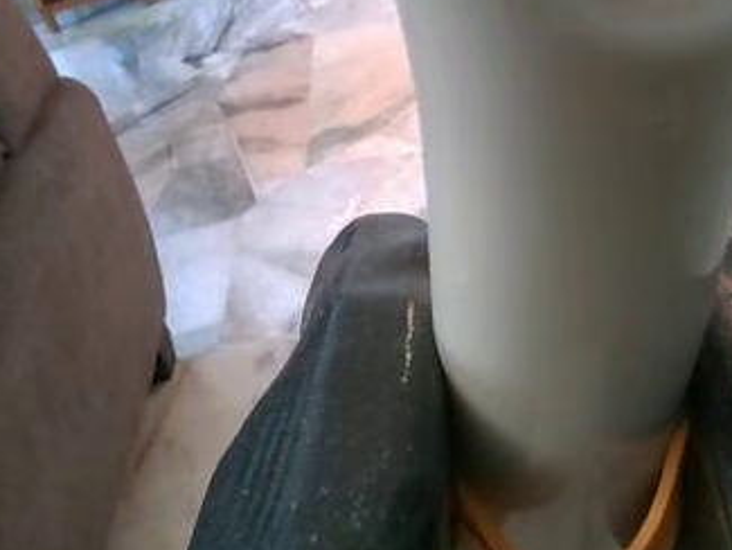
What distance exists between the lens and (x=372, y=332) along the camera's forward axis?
0.229 ft

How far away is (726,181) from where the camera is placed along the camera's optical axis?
0.06 metres

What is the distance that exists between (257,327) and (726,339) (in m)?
1.34

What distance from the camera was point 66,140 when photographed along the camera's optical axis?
1.07 metres

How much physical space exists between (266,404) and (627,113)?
3.3 centimetres

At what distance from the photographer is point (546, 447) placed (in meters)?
0.07

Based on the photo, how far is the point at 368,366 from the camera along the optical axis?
0.220 feet

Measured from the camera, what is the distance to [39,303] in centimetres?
94.8

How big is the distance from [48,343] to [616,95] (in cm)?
95.0

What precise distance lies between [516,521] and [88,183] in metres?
1.07

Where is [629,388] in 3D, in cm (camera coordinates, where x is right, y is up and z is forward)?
(1.9, -0.8, 6.4)

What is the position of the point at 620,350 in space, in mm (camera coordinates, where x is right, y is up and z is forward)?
(17, -5, 62)

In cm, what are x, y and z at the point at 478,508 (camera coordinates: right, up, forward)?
(0.9, -1.9, 7.5)

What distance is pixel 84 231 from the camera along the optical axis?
3.438 ft

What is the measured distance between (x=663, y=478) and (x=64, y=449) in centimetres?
93.6

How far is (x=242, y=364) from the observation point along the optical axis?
1345 mm

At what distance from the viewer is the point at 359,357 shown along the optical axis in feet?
0.22
